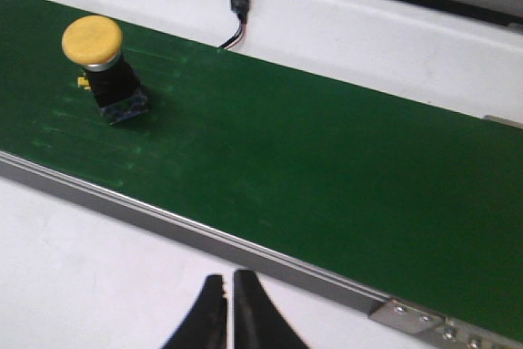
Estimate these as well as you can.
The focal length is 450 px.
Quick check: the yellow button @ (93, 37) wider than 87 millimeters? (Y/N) N
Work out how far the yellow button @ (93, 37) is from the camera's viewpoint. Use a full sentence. The distance between the lens and the yellow button @ (93, 37) is 27.6 centimeters.
